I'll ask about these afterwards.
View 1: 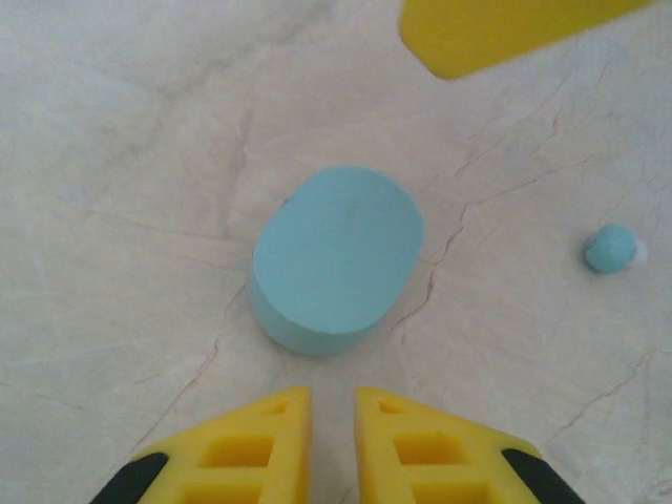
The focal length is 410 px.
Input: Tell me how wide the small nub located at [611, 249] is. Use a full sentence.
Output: The small nub located at [611, 249] has a width of 0.020 metres.
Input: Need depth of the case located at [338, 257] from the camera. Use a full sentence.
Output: The z-distance from the camera to the case located at [338, 257] is 0.110 metres.
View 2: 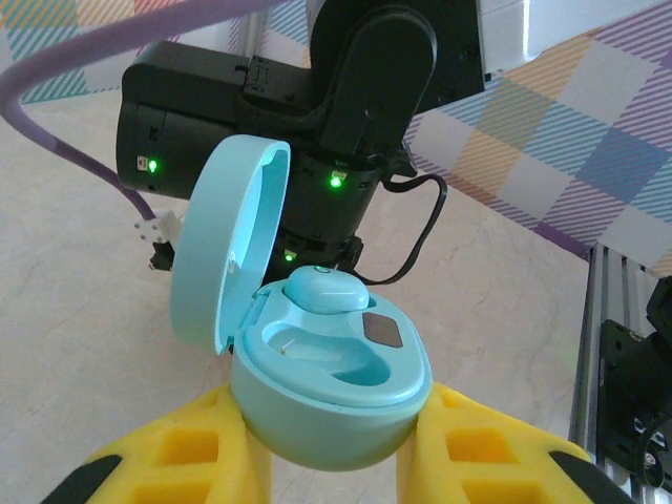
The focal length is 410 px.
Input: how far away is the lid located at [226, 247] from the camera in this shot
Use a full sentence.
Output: From the viewpoint of this photo, the lid located at [226, 247] is 0.065 metres away.
